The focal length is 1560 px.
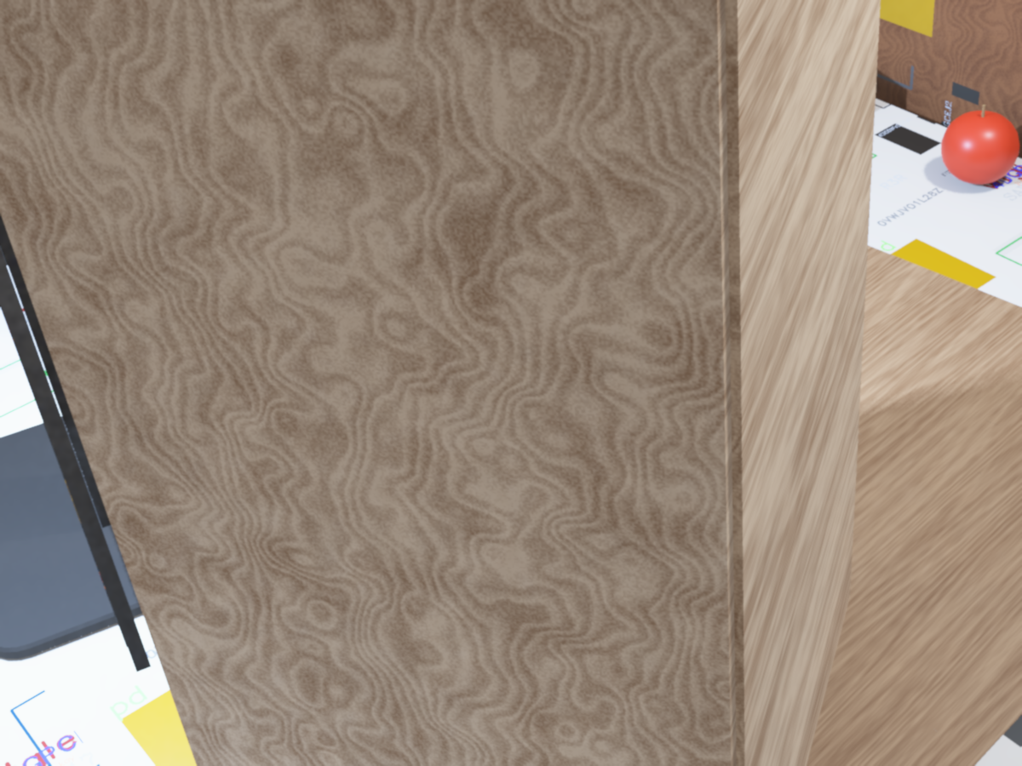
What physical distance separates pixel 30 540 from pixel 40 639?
0.309 ft

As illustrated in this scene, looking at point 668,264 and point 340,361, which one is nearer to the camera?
point 668,264

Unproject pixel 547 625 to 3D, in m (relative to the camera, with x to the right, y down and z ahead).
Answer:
(0.014, 0.095, 0.605)

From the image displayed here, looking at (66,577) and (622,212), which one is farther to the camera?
(66,577)

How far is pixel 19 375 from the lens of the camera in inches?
47.03

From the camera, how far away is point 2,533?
1.038m

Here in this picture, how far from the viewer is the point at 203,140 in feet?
1.678

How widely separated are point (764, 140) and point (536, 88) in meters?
0.080

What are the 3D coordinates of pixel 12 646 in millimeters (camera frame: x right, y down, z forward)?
(-306, 162, 955)

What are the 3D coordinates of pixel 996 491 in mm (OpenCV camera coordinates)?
(309, 69, 989)

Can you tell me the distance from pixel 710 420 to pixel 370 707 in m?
0.249

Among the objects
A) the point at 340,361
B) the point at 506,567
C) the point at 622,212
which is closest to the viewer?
the point at 622,212

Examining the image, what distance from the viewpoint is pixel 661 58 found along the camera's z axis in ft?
1.427

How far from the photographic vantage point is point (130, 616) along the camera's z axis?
0.790 m

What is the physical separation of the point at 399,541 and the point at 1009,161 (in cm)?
81.2

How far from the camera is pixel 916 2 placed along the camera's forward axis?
134.3 centimetres

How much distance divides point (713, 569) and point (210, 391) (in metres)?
0.199

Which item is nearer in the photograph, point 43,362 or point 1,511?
point 43,362

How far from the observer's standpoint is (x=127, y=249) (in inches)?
21.88

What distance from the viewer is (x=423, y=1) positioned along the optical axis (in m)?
0.450

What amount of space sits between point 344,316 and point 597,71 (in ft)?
0.465

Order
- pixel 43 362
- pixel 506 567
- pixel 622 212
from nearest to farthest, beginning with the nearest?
1. pixel 622 212
2. pixel 506 567
3. pixel 43 362

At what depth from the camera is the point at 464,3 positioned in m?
0.446
